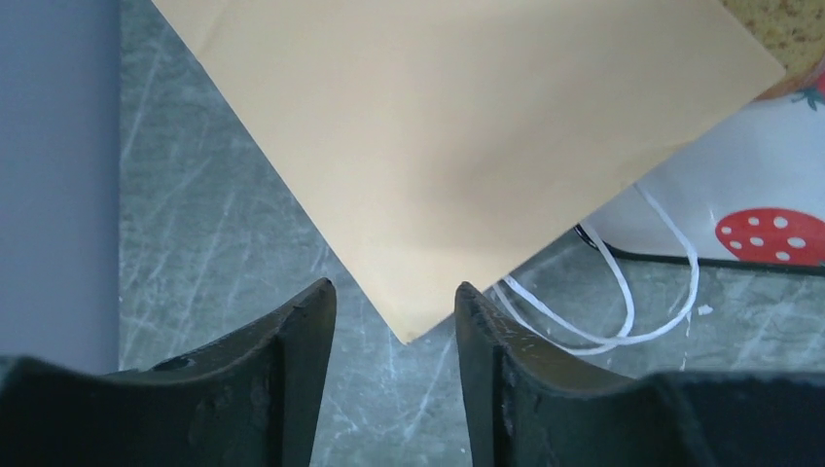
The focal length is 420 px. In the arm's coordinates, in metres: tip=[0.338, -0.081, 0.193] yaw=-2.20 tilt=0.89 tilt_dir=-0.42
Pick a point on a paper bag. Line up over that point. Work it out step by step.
Paper bag: at (453, 121)
Going straight down, the gripper lands at: (433, 267)
Gap right in the image ≈ 0.011 m
Gap up in the image ≈ 0.073 m
Image right, in the arm's axes = (cos(yaw), sin(yaw)) = (cos(-2.20), sin(-2.20)) = (-0.589, -0.808)
Image up, in the arm's axes = (-sin(yaw), cos(yaw)) = (0.808, -0.589)
Move = gap right × image right + gap up × image up = 0.011 × (-0.589, -0.808) + 0.073 × (0.808, -0.589) = (0.053, -0.052) m
Target = tip + move = (0.338, -0.081) + (0.053, -0.052) = (0.391, -0.133) m
Length of the move = √(0.053² + (-0.052)²) = 0.074 m
Lined up before the move (within 0.02 m)? 0.074 ≥ 0.02, so no
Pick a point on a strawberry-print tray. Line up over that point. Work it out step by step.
Strawberry-print tray: at (737, 187)
Going straight down, the gripper lands at: (433, 267)
Gap right in the image ≈ 0.185 m
Gap up in the image ≈ 0.049 m
Image right, in the arm's axes = (cos(yaw), sin(yaw)) = (cos(-2.20), sin(-2.20)) = (-0.589, -0.808)
Image up, in the arm's axes = (-sin(yaw), cos(yaw)) = (0.808, -0.589)
Move = gap right × image right + gap up × image up = 0.185 × (-0.589, -0.808) + 0.049 × (0.808, -0.589) = (-0.069, -0.178) m
Target = tip + move = (0.338, -0.081) + (-0.069, -0.178) = (0.269, -0.259) m
Length of the move = √((-0.069)² + (-0.178)²) = 0.191 m
Lined up before the move (within 0.02 m)? 0.191 ≥ 0.02, so no
